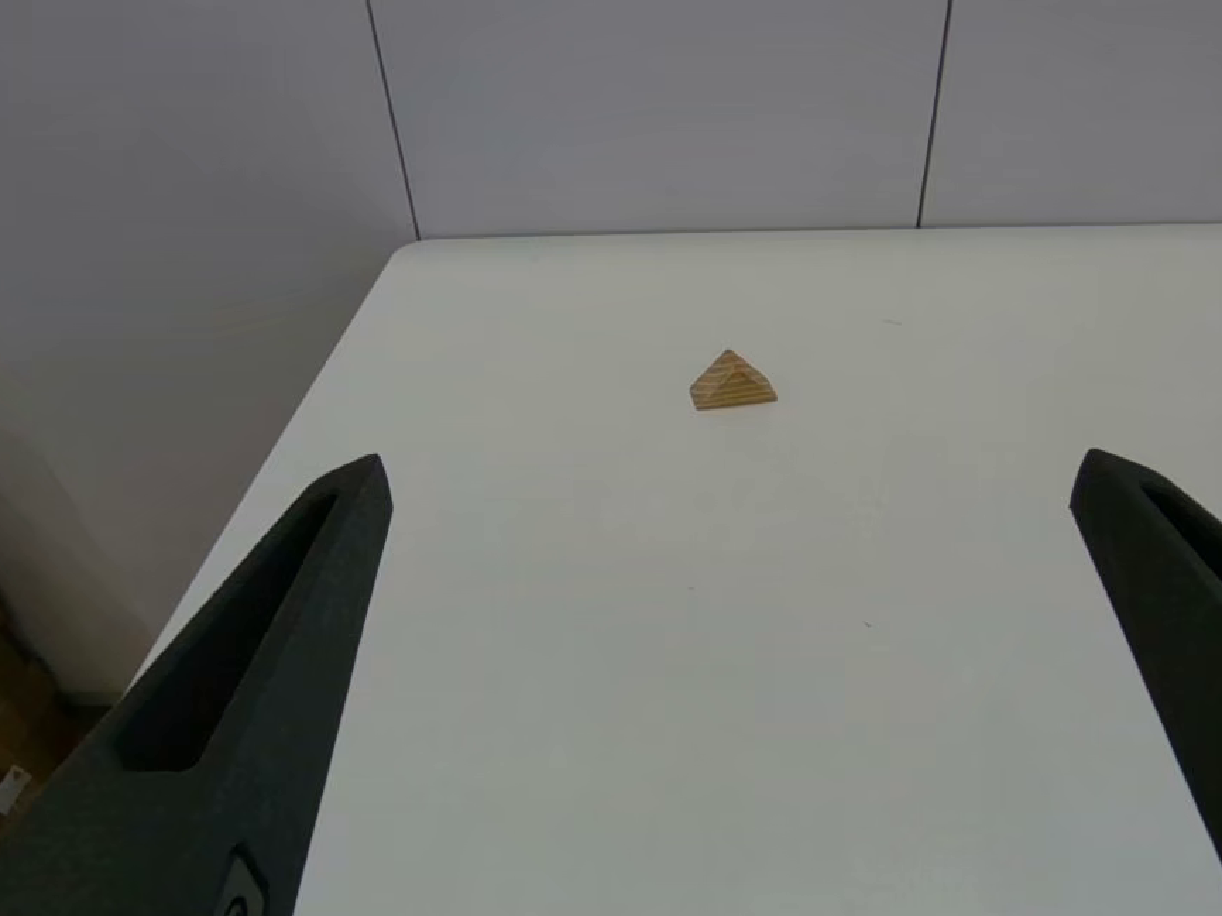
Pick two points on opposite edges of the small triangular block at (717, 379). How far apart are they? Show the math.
Actual span ≈ 4.1 cm
Edge pixels: (693, 383), (762, 374)
Span in the image = √((762 − 693)² + (383 − 374)²) = 70 px
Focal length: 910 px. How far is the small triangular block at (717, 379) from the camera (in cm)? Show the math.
Distance from the camera = focal length × actual span ÷ span in the image = 910 × 4.1 ÷ 70 = 53.3 cm
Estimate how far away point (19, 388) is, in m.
0.844
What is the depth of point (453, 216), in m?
0.728
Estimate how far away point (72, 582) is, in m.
1.084
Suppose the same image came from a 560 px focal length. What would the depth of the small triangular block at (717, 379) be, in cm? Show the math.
Distance from the camera = focal length × actual span ÷ span in the image = 560 × 4.1 ÷ 70 = 32.8 cm
